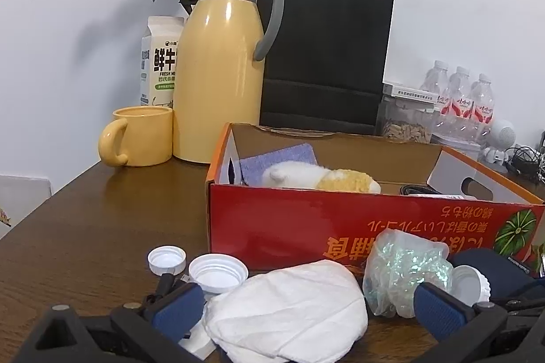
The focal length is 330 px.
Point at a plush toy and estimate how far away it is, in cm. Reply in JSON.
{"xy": [285, 175], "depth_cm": 31.6}
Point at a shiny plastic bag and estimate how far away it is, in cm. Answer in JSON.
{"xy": [403, 260], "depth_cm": 19.6}
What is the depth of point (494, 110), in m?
0.737
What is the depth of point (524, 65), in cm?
68.8
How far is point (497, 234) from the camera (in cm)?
27.8
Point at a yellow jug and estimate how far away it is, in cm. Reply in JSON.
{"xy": [223, 45], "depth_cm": 40.7}
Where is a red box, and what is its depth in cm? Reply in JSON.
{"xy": [272, 228], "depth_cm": 23.4}
